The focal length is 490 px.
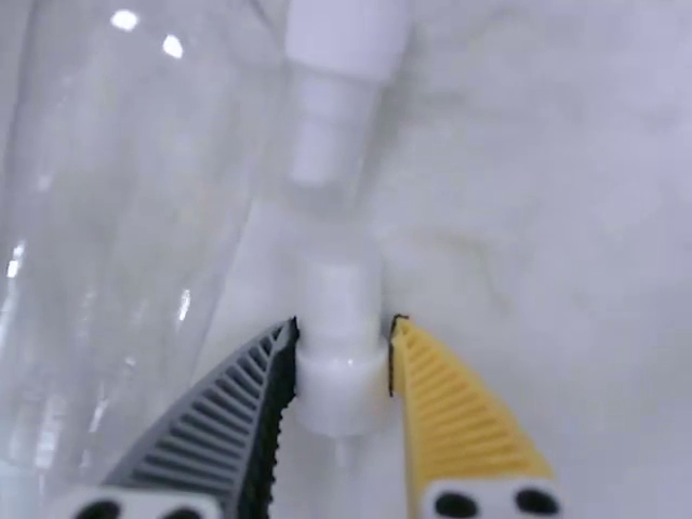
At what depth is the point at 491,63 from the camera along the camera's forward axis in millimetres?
115

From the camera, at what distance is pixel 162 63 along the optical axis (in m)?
0.130

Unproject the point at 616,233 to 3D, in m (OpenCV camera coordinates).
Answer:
(0.068, -0.007, 0.123)

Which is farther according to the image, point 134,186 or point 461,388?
point 134,186

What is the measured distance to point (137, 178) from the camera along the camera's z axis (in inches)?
5.53

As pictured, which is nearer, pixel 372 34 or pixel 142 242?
pixel 372 34

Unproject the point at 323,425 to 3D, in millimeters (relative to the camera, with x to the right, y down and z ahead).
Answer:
(-6, 40, 120)

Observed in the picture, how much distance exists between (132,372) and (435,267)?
10.5 cm

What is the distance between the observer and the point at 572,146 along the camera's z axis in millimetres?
118

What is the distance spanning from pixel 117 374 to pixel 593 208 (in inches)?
5.99

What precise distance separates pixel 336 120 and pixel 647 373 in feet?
0.354

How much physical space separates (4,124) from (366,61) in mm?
107

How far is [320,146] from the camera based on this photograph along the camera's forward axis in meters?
0.115

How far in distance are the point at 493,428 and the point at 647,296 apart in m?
0.065

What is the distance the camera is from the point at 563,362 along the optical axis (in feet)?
0.444

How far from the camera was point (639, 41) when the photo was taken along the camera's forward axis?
0.360ft

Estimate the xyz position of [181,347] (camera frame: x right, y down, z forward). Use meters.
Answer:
(-0.053, 0.028, 0.156)

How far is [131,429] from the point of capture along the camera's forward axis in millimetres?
169

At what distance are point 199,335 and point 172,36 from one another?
86 millimetres

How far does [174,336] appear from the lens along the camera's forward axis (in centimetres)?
15.6
